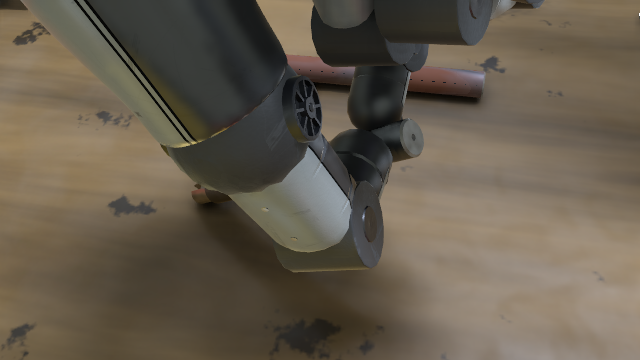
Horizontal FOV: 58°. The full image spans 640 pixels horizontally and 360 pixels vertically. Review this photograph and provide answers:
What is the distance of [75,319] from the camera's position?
30.0cm

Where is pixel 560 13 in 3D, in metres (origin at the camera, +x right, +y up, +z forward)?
(0.164, 0.114, 0.395)

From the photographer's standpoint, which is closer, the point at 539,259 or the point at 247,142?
the point at 247,142

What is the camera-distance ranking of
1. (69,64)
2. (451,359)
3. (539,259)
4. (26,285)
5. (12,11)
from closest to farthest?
(451,359), (539,259), (26,285), (69,64), (12,11)

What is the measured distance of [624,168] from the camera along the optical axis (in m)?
0.317

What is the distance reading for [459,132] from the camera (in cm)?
34.5

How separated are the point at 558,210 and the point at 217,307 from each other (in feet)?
0.609

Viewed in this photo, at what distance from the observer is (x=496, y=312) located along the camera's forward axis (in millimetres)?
278

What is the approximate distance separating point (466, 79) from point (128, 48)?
0.865 feet

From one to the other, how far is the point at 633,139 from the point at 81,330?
318mm

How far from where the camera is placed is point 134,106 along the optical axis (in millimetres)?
134

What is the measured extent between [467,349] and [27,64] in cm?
36.2

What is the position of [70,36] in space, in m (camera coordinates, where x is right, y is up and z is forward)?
(-0.053, 0.031, 0.123)

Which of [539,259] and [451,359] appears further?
[539,259]

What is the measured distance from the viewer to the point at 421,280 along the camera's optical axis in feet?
0.958

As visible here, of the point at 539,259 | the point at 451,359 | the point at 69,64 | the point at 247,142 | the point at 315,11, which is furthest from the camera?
the point at 69,64

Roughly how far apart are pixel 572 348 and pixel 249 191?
0.629ft

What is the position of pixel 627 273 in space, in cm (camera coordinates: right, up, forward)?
(15.0, -4.6, 28.2)

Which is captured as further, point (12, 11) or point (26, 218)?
point (12, 11)

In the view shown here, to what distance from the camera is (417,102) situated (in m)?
0.362

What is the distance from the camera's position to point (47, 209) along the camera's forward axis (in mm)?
344

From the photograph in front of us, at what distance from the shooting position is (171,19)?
119 millimetres

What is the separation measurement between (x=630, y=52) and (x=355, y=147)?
250 mm
